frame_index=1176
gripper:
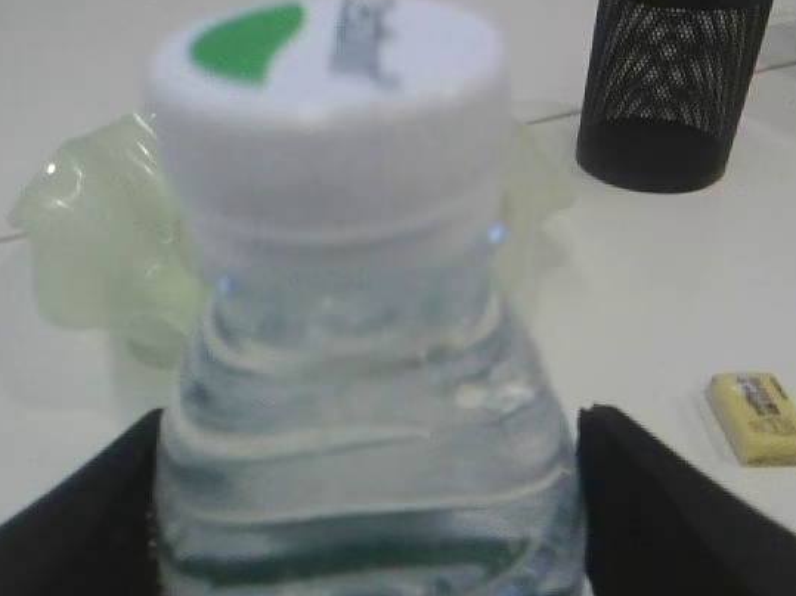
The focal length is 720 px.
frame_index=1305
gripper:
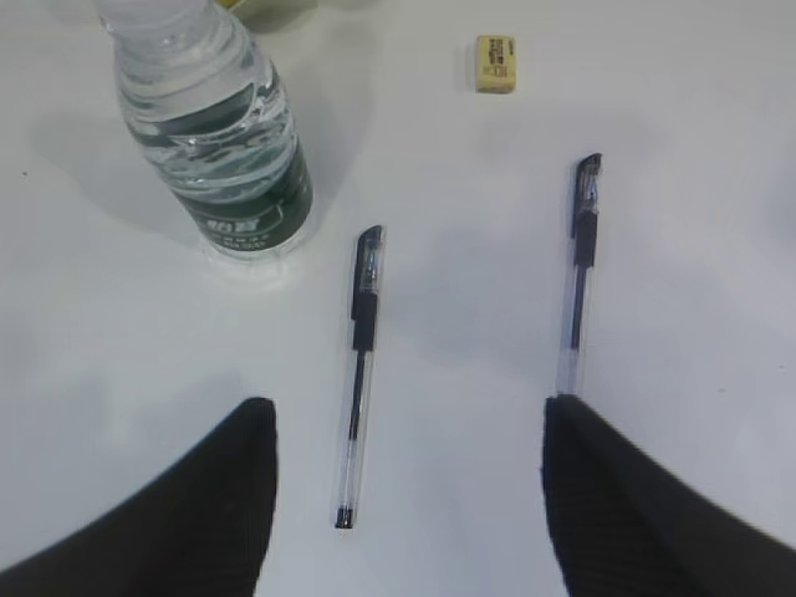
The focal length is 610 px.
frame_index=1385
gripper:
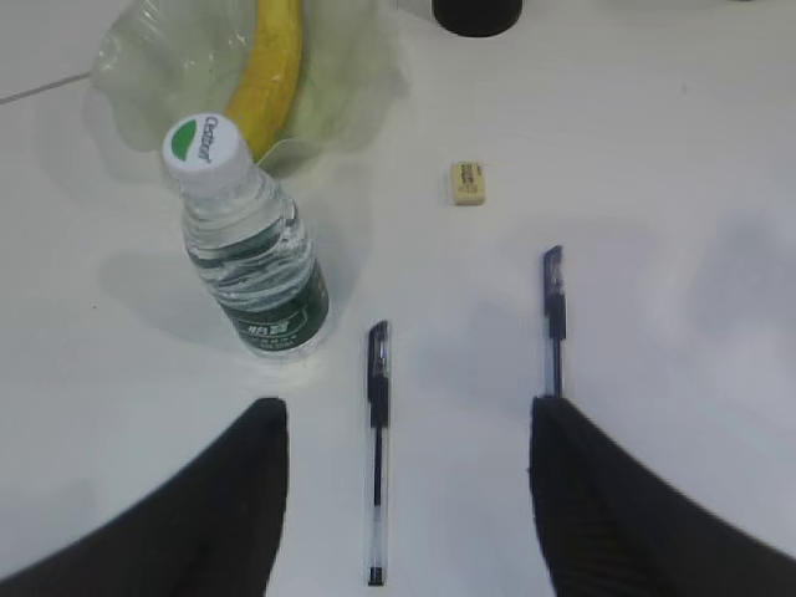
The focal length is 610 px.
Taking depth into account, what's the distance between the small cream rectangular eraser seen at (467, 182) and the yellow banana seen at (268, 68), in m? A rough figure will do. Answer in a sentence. I'd say 0.17 meters.
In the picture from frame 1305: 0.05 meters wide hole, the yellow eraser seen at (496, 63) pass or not Yes
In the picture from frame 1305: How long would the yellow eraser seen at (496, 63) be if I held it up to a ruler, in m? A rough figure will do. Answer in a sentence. I'd guess 0.04 meters.
